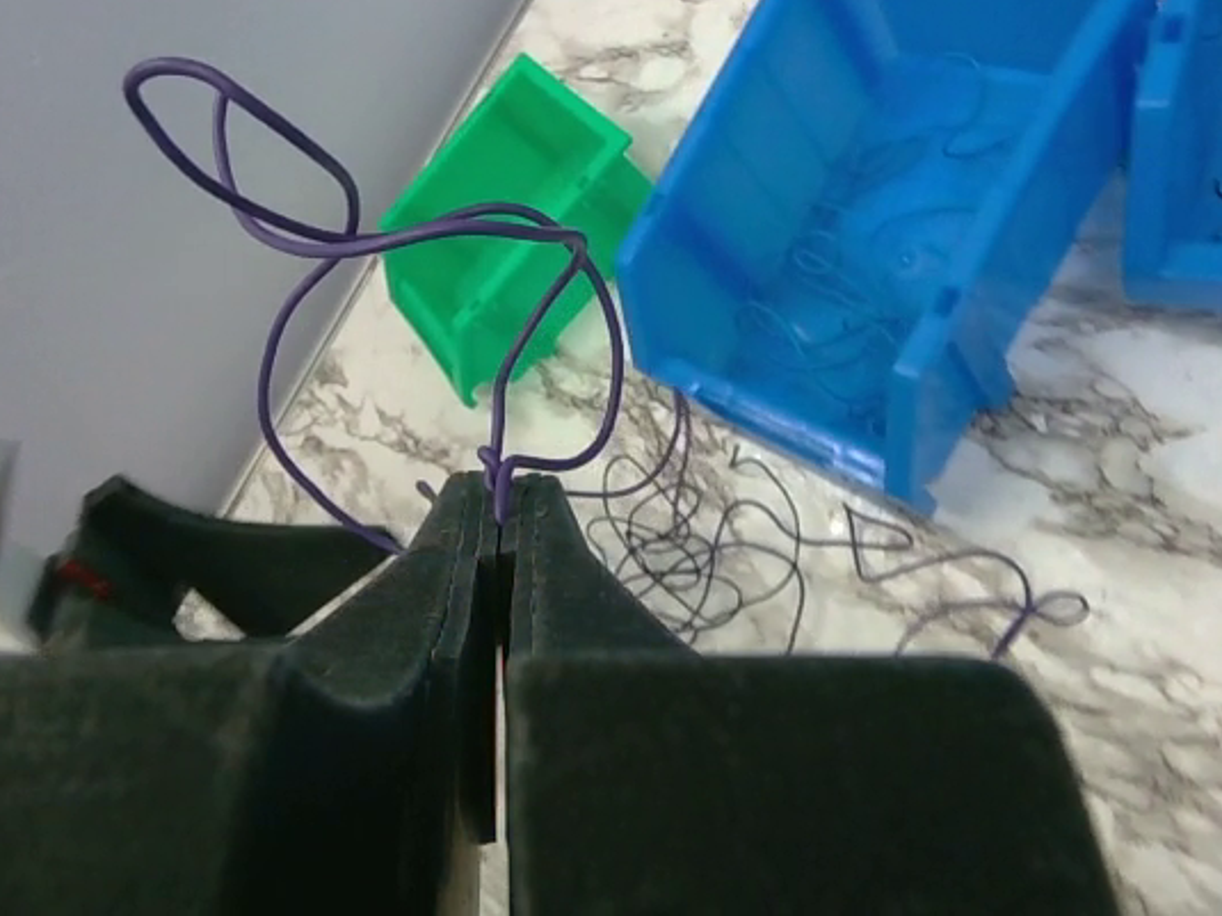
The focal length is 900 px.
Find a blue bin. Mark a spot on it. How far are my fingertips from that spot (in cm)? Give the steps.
Where the fingertips would meet: at (510, 491), depth: about 14.9 cm
Blue bin: at (898, 149), depth: about 46.4 cm
Ahead = object depth - fingertip depth = 46.4 - 14.9 = 31.5 cm
Right of the fingertips: about 18.9 cm
Down from the fingertips: about -13.6 cm
Total distance = sqrt(ahead^2 + right^2 + down^2) = sqrt(31.5^2 + 18.9^2 + (-13.6)^2) = 39.2 cm
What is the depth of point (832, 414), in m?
0.439
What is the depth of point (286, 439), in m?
0.679
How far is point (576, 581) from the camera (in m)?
0.093
